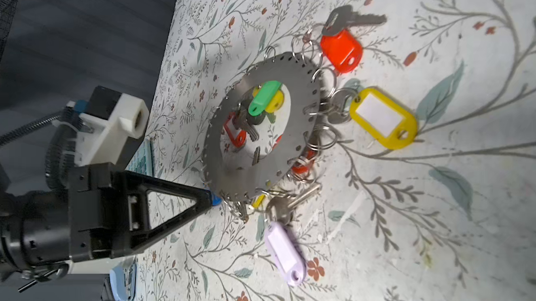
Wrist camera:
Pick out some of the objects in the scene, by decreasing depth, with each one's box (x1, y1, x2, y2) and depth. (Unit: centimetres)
red key tag: [224, 112, 247, 150]; 28.5 cm
metal key: [236, 105, 259, 142]; 28.4 cm
green key tag: [248, 81, 282, 116]; 25.8 cm
gray ring-shaped plate: [202, 52, 323, 201]; 24.6 cm
metal key: [266, 183, 322, 224]; 22.4 cm
metal key: [322, 5, 387, 37]; 21.3 cm
purple key tag: [264, 222, 307, 286]; 20.1 cm
red key tag: [320, 29, 363, 74]; 19.9 cm
metal key: [326, 88, 358, 124]; 19.6 cm
yellow key tag: [350, 87, 418, 150]; 15.9 cm

